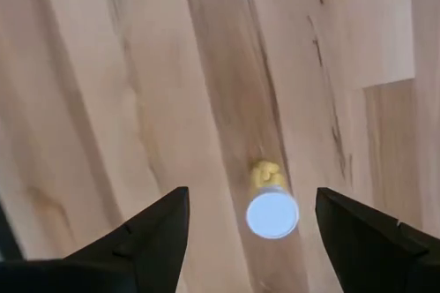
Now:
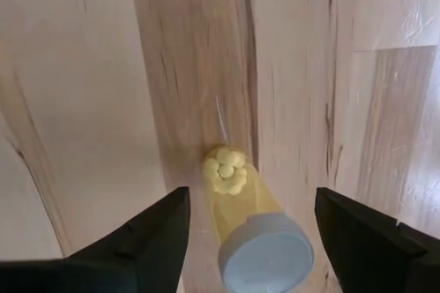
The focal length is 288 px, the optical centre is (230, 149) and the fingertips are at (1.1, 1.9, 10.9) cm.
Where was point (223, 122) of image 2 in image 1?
[261, 144]
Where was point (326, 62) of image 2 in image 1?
[326, 100]
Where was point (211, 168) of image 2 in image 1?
[256, 174]
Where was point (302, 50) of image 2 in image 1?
[307, 94]
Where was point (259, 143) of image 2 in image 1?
[287, 156]
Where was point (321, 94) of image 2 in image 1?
[327, 121]
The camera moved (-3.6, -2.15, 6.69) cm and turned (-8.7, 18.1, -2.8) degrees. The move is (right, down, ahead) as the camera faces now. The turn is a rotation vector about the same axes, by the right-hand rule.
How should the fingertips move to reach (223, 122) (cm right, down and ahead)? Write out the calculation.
Same point in image 1: (261, 144)
Lens distortion: small
With the camera's turn undone = (261, 144) rotated by (8.7, -18.1, 2.8) degrees = (170, 98)
Shift in x = 170 - 223 = -53 px
Pixels from centre = 170 - 230 = -60 px
Depth = (focal length * move right - pixels from centre * move ahead) / shift = (288 * (-3.6) - (-60) * 6.69) / (-53) = (-1036.8 - (-401.4)) / (-53) = -635.4 / (-53) = 12.0 cm
Right of the camera = (x - centre x) * depth / focal length = (223 - 230) * 12.0 / 288 = -0.3 cm
Down from the camera = (y - centre y) * depth / focal length = (122 - 149) * 12.0 / 288 = -1.1 cm
Offset = (right, down, depth) - fingertips = (-0.3, -1.1, 12.0) - (1.1, 1.9, 10.9) = (-1.4, -3.0, 1.1) cm
Between the fingers? no
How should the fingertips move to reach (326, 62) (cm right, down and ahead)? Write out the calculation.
Same point in image 1: (326, 100)
Lens distortion: small
With the camera's turn undone = (326, 100) rotated by (8.7, -18.1, 2.8) degrees = (236, 60)
Shift in x = 236 - 326 = -90 px
Pixels from centre = 236 - 230 = 6 px
Depth = (focal length * move right - pixels from centre * move ahead) / shift = (288 * (-3.6) - 6 * 6.69) / (-90) = (-1036.8 - 40.14) / (-90) = -1076.94 / (-90) = 12.0 cm
Right of the camera = (x - centre x) * depth / focal length = (326 - 230) * 12.0 / 288 = 4.0 cm
Down from the camera = (y - centre y) * depth / focal length = (62 - 149) * 12.0 / 288 = -3.6 cm
Offset = (right, down, depth) - fingertips = (4.0, -3.6, 12.0) - (1.1, 1.9, 10.9) = (2.9, -5.5, 1.1) cm
Between the fingers? no
